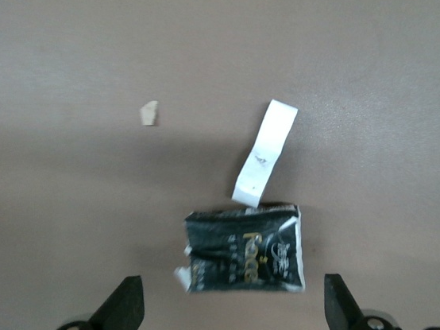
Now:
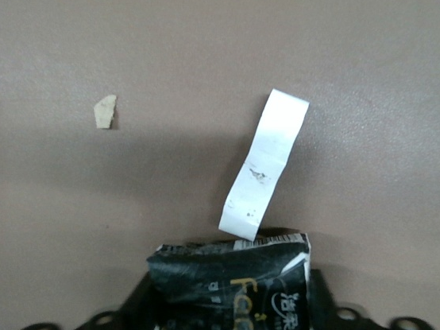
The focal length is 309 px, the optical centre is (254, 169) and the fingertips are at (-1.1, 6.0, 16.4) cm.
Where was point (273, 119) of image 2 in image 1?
[272, 121]
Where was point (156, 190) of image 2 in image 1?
[186, 171]
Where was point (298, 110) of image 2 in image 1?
[290, 114]
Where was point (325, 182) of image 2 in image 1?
[310, 167]
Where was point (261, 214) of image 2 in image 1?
[262, 188]
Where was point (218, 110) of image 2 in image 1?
[232, 113]
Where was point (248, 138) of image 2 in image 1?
[254, 134]
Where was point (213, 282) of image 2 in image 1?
[231, 235]
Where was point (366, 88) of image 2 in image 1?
[341, 98]
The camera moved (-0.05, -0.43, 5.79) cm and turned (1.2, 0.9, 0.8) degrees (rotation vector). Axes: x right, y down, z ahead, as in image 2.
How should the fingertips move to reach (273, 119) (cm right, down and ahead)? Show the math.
Same point in image 1: (272, 121)
Lens distortion: small
Without the rotation = (272, 121) rotated by (-1.2, -0.9, -0.8) degrees = (266, 127)
Shift in y = 127 − 119 = 8 px, too small to triangulate
Depth by eye ≈ 14.5 cm
Right of the camera = (x − centre x) × depth ÷ focal length = (273 − 254) × 14.5 ÷ 309 = 0.9 cm
Down from the camera = (y − centre y) × depth ÷ focal length = (119 − 169) × 14.5 ÷ 309 = -2.3 cm
From the fingertips = (right, down, depth) − fingertips = (0.9, -2.3, 14.5) − (-1.1, 6.0, 16.4) = (2.0, -8.3, -1.9) cm
Between the fingers? no
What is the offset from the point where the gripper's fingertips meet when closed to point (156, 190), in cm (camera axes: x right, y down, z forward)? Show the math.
Same point in image 1: (186, 171)
Lens distortion: small
Without the rotation = (186, 171) rotated by (-1.2, -0.9, -0.8) degrees = (181, 178)
Shift in x = 181 − 156 = 25 px
Pixels from centre = 181 − 254 = -73 px
Depth = (focal length × move right − pixels from centre × move ahead) ÷ shift = (309 × (-0.05) − (-73) × 5.79) ÷ 25 = (-15.45 − (-422.67)) ÷ 25 = 407.22 ÷ 25 = 16.3 cm
Right of the camera = (x − centre x) × depth ÷ focal length = (156 − 254) × 16.3 ÷ 309 = -5.2 cm
Down from the camera = (y − centre y) × depth ÷ focal length = (190 − 169) × 16.3 ÷ 309 = 1.1 cm
From the fingertips = (right, down, depth) − fingertips = (-5.2, 1.1, 16.3) − (-1.1, 6.0, 16.4) = (-4.1, -4.9, -0.1) cm
Between the fingers? no
